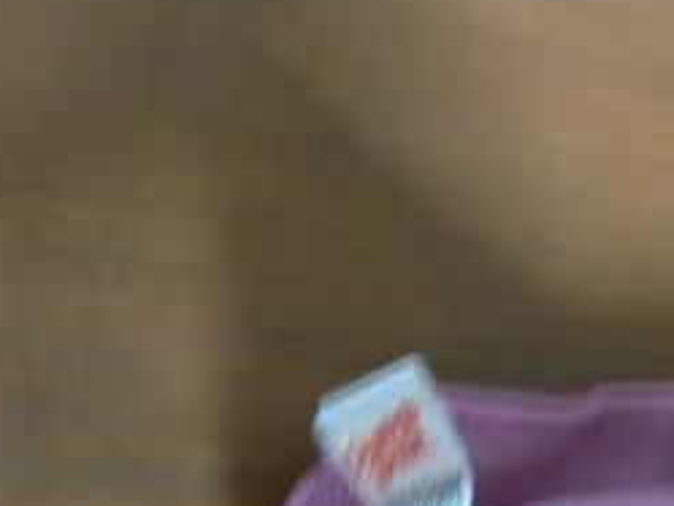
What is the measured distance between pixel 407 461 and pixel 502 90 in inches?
3.66

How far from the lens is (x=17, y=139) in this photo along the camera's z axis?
17.3 centimetres

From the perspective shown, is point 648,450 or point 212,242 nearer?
point 212,242

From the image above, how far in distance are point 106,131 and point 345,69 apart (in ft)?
0.169

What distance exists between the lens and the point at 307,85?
19.3 cm

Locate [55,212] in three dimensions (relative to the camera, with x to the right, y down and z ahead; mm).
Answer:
(-51, -7, 174)

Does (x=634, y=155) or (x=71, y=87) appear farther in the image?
(x=634, y=155)

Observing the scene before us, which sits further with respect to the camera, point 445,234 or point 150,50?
point 445,234

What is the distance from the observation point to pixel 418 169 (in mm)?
201

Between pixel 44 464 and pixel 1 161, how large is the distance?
0.055 m

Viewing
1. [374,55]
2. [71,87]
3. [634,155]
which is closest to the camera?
[71,87]

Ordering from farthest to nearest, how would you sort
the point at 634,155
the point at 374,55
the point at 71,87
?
1. the point at 634,155
2. the point at 374,55
3. the point at 71,87

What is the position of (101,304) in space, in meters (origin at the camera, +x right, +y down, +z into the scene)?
(-0.043, 0.010, 0.175)

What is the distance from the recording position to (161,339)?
0.178 m

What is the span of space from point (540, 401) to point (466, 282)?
3.5 cm

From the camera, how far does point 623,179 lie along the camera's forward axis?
223 mm

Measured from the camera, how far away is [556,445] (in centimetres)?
20.4

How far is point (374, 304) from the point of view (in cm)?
19.5

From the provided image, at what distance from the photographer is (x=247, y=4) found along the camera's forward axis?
190mm

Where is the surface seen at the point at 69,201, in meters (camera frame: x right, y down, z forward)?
(-0.048, -0.009, 0.175)

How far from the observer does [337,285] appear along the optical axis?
0.192 metres

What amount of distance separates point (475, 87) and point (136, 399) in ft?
0.337
